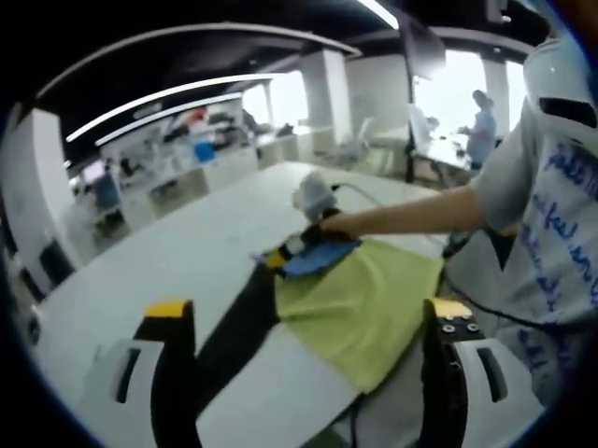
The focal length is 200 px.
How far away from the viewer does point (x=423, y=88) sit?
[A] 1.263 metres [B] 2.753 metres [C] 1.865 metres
B
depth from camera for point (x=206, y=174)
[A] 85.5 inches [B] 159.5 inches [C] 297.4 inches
A
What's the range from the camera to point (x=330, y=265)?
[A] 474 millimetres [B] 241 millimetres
A
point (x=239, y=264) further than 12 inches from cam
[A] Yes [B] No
A
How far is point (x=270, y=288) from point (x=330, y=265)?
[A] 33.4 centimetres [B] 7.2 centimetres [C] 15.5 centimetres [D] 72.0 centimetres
C
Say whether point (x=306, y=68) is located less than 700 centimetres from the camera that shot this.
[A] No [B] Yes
B
